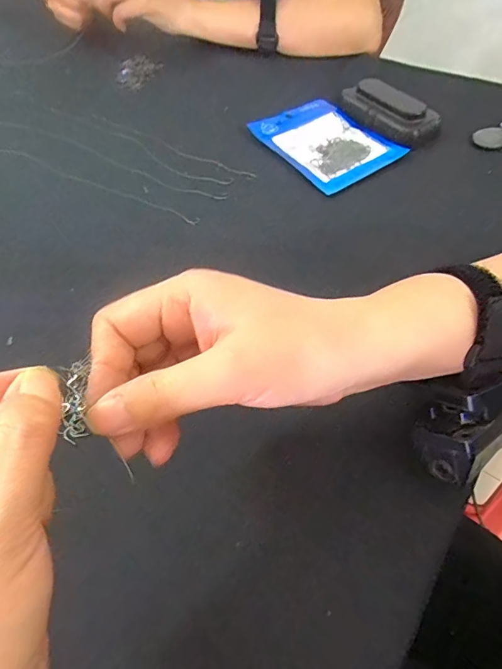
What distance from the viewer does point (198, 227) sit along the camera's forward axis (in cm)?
37.4

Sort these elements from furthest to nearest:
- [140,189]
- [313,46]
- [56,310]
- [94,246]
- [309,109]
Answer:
[313,46] → [309,109] → [140,189] → [94,246] → [56,310]

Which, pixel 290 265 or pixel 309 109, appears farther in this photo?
pixel 309 109

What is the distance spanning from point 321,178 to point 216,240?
12.3cm

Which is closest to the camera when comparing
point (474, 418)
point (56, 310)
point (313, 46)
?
point (474, 418)

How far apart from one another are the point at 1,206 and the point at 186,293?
0.320 m

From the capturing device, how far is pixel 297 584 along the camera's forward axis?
0.288m

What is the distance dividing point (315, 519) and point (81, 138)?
44.2 centimetres

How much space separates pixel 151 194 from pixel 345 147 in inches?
7.70

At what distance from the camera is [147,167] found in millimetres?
430

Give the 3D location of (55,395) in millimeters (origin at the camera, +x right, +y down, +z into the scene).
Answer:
(-70, 22, 156)

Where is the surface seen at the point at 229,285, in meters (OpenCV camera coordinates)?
(-0.009, -0.021, 0.188)

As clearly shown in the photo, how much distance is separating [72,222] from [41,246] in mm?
36

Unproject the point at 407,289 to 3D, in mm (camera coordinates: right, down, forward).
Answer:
(77, -22, 213)

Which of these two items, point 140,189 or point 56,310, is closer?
point 56,310

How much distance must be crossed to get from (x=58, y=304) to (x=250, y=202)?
186 mm

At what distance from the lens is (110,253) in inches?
14.41

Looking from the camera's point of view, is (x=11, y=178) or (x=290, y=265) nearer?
(x=290, y=265)

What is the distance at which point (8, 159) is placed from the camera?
1.470 feet

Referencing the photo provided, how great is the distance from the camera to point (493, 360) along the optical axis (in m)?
0.211

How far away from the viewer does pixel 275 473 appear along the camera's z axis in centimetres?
30.6

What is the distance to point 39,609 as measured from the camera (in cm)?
12.8

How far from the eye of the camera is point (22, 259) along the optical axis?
14.33 inches
